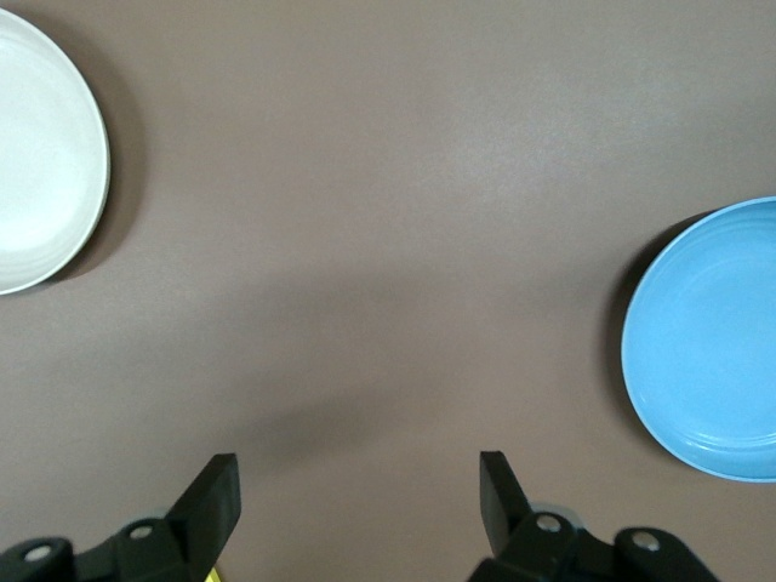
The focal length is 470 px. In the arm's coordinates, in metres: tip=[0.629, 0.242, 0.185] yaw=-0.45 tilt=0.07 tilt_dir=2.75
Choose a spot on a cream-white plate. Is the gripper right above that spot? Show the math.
Cream-white plate: at (43, 159)
Going straight down, the gripper lands at: (391, 342)
Gap right in the image ≈ -0.253 m
Gap up in the image ≈ 0.140 m
Image right, in the arm's axes = (cos(yaw), sin(yaw)) = (cos(-0.45), sin(-0.45)) = (0.900, -0.435)
Image up, in the arm's axes = (-sin(yaw), cos(yaw)) = (0.435, 0.900)
Move = gap right * image right + gap up * image up = -0.253 * (0.900, -0.435) + 0.140 * (0.435, 0.900) = (-0.167, 0.236) m
New position = tip + move = (0.629, 0.242) + (-0.167, 0.236) = (0.462, 0.478) m
Length of the move = sqrt((-0.167)^2 + 0.236^2) = 0.289 m
Lined up (within 0.02 m)? 0.289 >= 0.02, so no
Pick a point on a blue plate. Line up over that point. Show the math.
Blue plate: at (709, 346)
Going straight down, the gripper lands at: (391, 342)
Gap right in the image ≈ 0.229 m
Gap up in the image ≈ -0.003 m
Image right, in the arm's axes = (cos(yaw), sin(yaw)) = (cos(-0.45), sin(-0.45)) = (0.900, -0.435)
Image up, in the arm's axes = (-sin(yaw), cos(yaw)) = (0.435, 0.900)
Move = gap right * image right + gap up * image up = 0.229 * (0.900, -0.435) + (-0.003) * (0.435, 0.900) = (0.205, -0.102) m
New position = tip + move = (0.629, 0.242) + (0.205, -0.102) = (0.834, 0.140) m
Length of the move = sqrt(0.205^2 + (-0.102)^2) = 0.229 m
Lined up before the move (within 0.02 m)? 0.229 >= 0.02, so no
